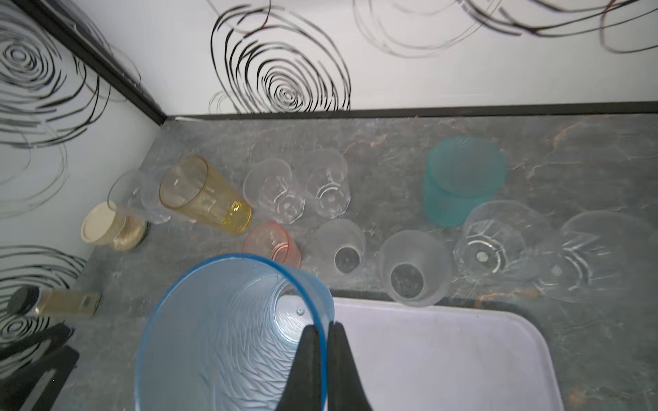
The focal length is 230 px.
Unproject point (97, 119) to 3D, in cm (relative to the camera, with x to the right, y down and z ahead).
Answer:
(-55.6, -19.7, 57.1)

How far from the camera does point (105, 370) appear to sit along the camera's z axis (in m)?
0.402

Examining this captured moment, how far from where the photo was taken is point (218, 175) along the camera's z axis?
0.356m

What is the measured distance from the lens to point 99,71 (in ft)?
1.819

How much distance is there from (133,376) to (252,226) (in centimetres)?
29.9

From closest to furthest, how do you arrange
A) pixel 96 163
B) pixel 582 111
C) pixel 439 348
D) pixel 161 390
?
pixel 161 390 < pixel 439 348 < pixel 582 111 < pixel 96 163

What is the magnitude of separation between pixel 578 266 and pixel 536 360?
124 mm

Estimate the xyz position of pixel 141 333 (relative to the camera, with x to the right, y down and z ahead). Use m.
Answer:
(-0.323, 0.218, 0.412)

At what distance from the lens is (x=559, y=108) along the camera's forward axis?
0.389m

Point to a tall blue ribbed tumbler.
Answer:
(228, 320)

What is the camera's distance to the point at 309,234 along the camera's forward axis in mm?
404

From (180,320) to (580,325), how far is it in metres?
0.409

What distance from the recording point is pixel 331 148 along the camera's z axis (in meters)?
0.464

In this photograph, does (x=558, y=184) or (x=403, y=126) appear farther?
(x=403, y=126)

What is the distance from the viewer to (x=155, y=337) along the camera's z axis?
0.105 meters

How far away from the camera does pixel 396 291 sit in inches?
12.95

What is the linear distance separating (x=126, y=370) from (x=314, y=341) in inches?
19.85

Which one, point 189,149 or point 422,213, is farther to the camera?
point 189,149
